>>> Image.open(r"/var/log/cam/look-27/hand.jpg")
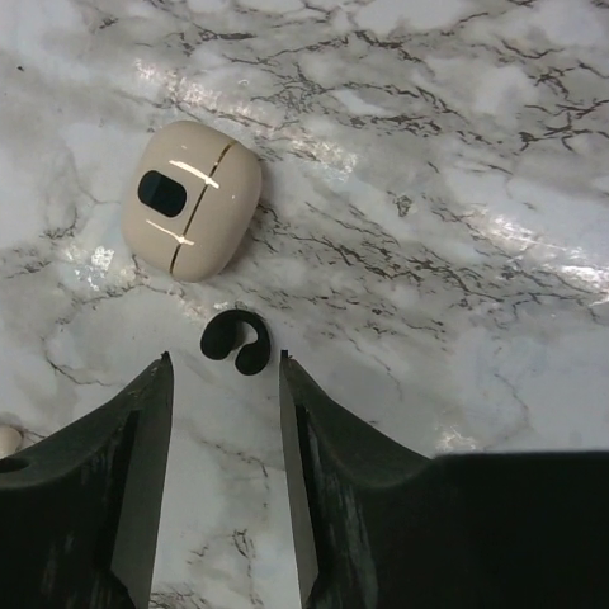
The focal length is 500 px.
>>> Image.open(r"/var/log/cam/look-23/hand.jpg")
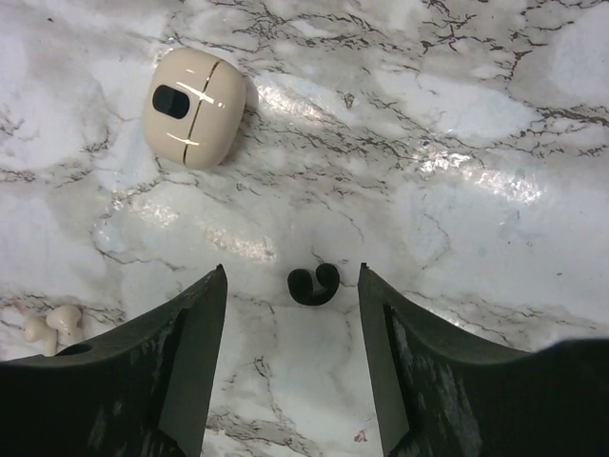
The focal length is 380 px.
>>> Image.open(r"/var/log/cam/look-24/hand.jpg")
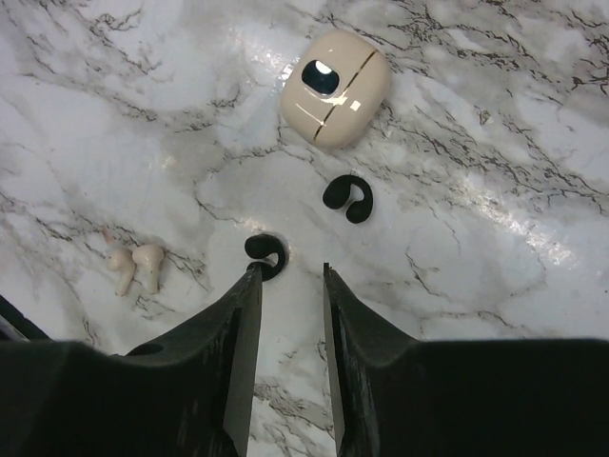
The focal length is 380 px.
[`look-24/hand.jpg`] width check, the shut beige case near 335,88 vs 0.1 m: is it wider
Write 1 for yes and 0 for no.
0
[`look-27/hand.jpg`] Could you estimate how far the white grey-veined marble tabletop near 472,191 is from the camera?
Roughly 0.166 m.
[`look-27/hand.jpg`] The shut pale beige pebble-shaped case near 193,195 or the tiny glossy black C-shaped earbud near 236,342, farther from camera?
My answer is the tiny glossy black C-shaped earbud.
